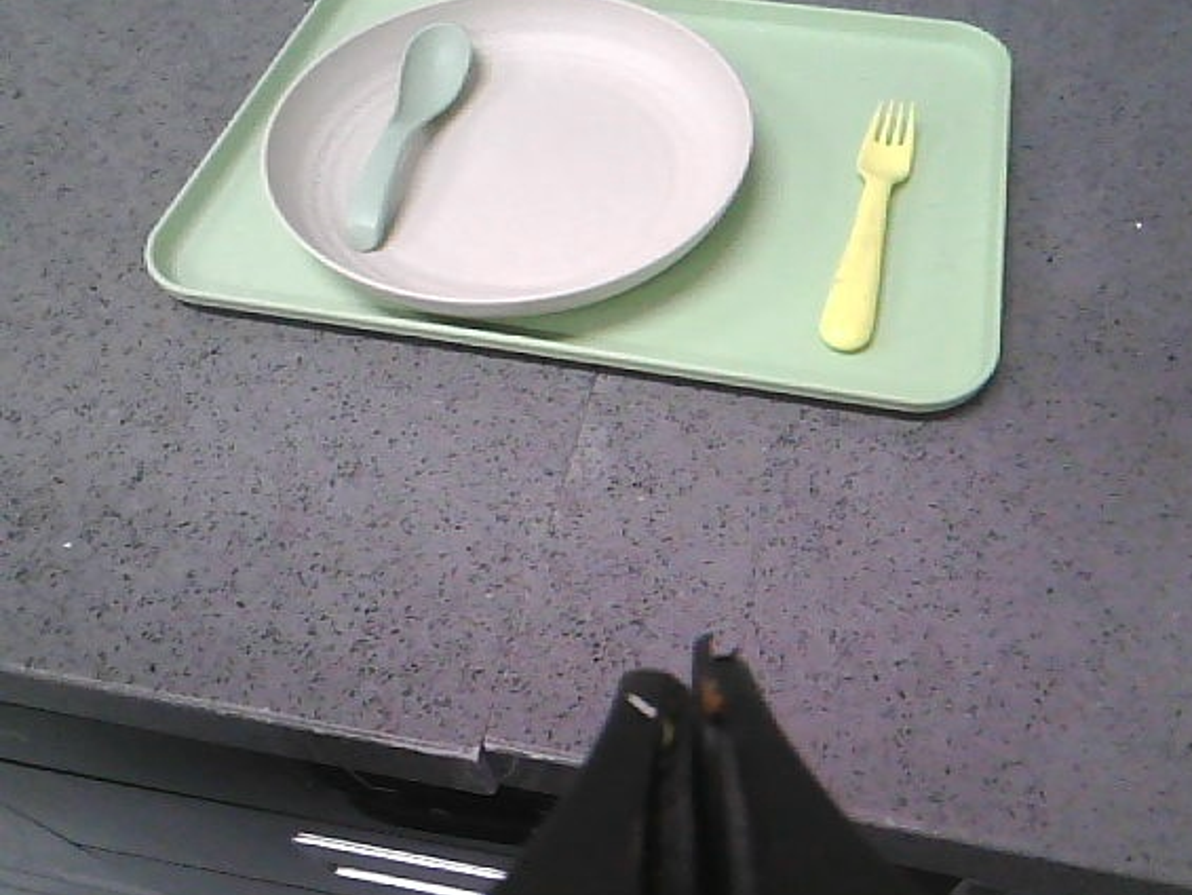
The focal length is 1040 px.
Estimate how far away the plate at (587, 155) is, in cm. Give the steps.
Real size: about 22.2 cm
Edges: (264, 181), (751, 127)
Size in pixels = sqrt((751 - 264)^2 + (181 - 127)^2) = 490 px
Distance from the camera = focal length * real size / size in pixels = 1040 * 22.2 / 490 = 47.1 cm
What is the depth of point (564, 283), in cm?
46.5
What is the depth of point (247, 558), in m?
0.39
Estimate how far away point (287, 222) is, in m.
0.45
